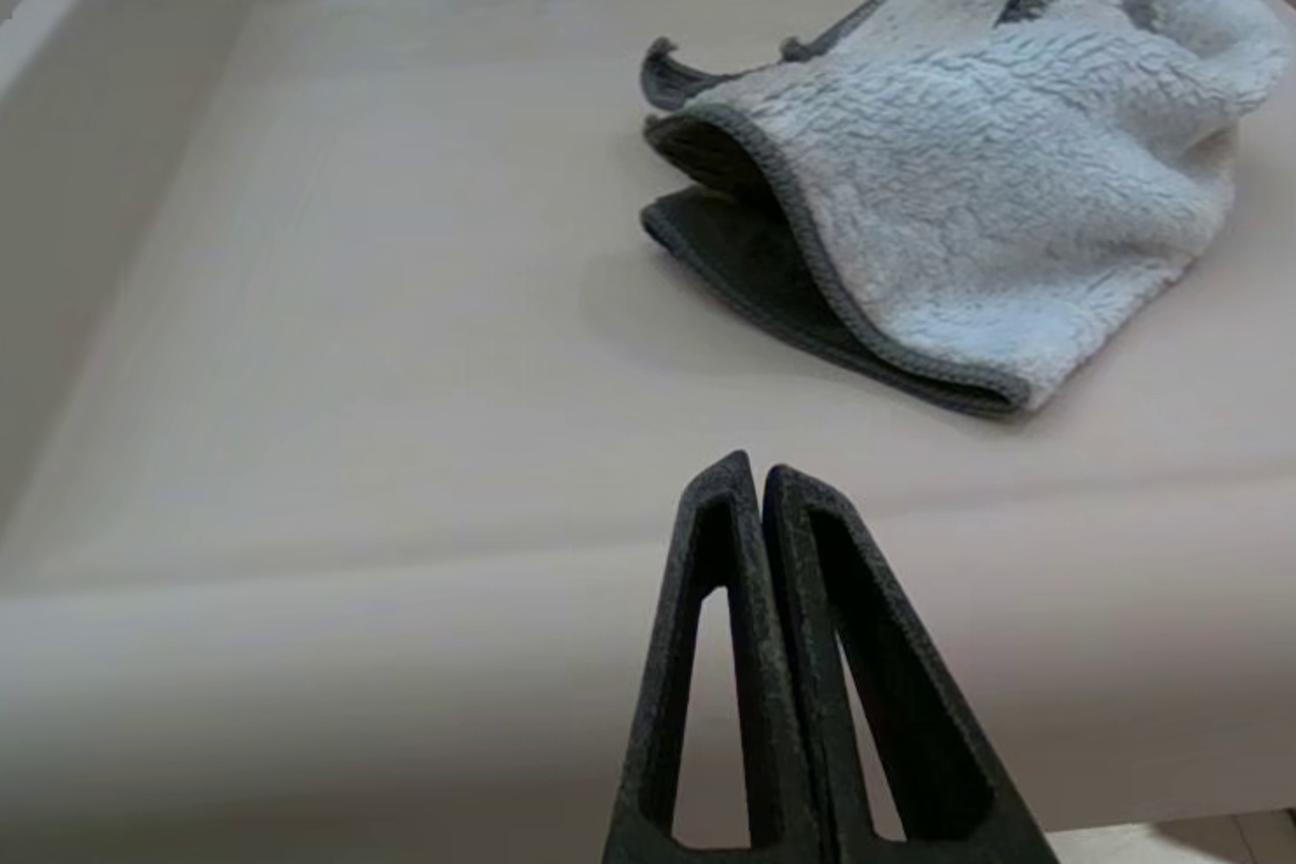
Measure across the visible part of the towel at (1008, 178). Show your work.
Actual size: about 13.5 cm
Edges: (689, 270), (1255, 109)
Size in pixels = sqrt((1255 - 689)^2 + (270 - 109)^2) = 588 px
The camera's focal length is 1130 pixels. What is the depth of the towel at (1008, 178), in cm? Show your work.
Depth = focal length * actual size / size in pixels = 1130 * 13.5 / 588 = 25.9 cm
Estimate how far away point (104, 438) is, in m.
0.25
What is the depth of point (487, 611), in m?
0.21
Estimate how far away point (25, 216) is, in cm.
25.4
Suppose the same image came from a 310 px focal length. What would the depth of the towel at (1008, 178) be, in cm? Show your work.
Depth = focal length * actual size / size in pixels = 310 * 13.5 / 588 = 7.1 cm
